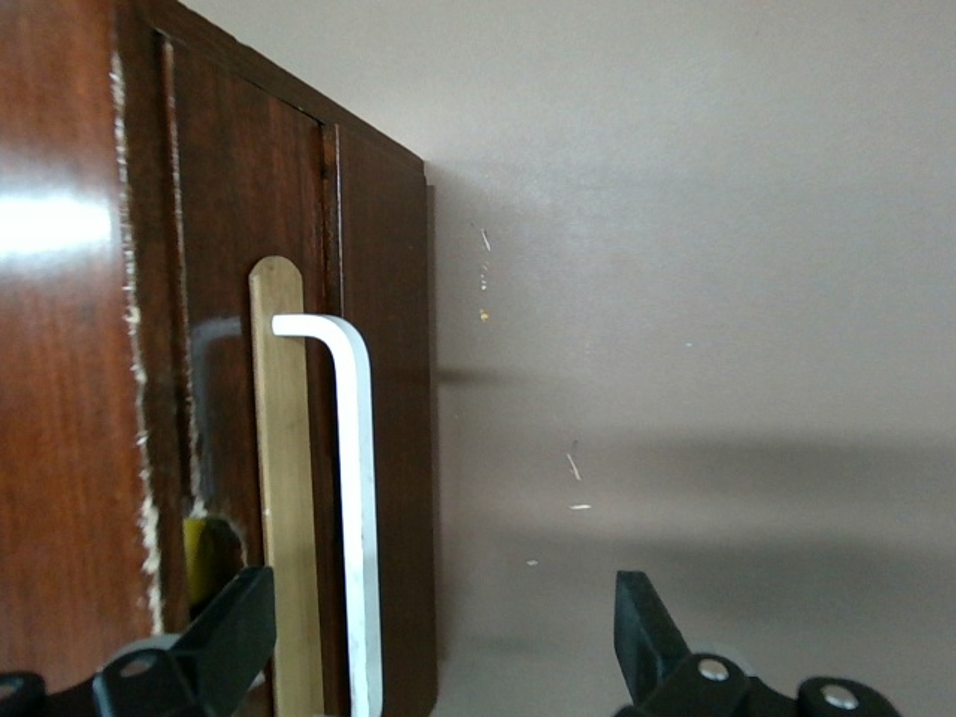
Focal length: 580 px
- tool-frame planar end effector move to the white bar handle (cm): left by 3.7 / up by 6.8
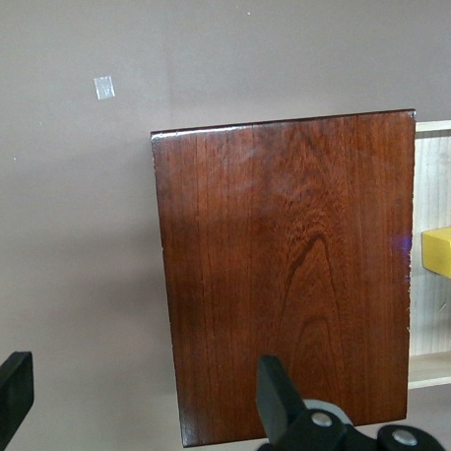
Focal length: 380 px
- tool-frame planar end effector move to the yellow block (cm): right by 33.9 / up by 0.2
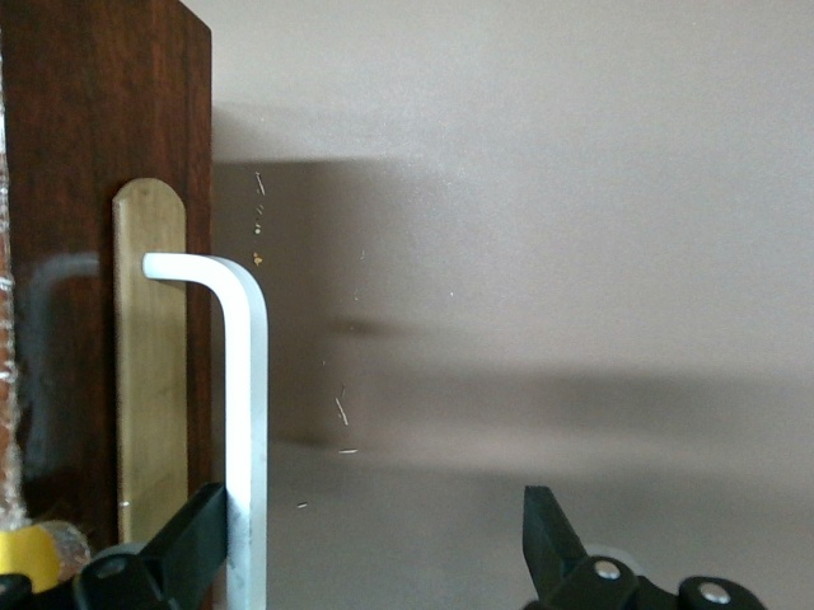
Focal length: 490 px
- tool-frame planar end effector move to the white bar handle (cm): left by 4.0 / up by 7.1
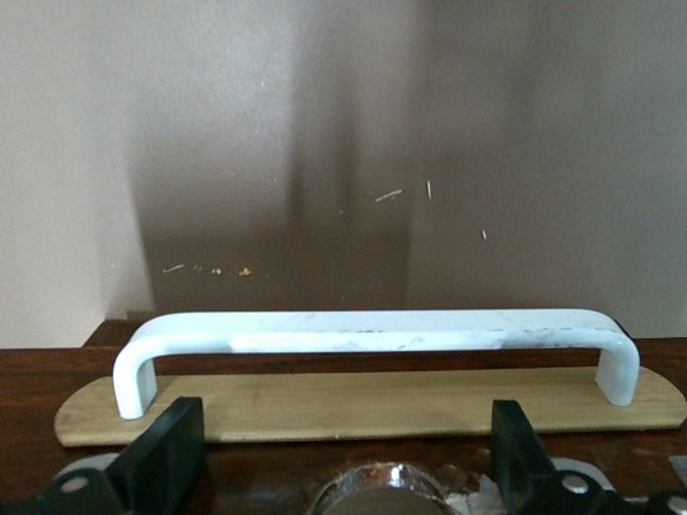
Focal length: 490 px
- tool-frame planar end effector move to the handle (cm): right by 4.7 / up by 2.3
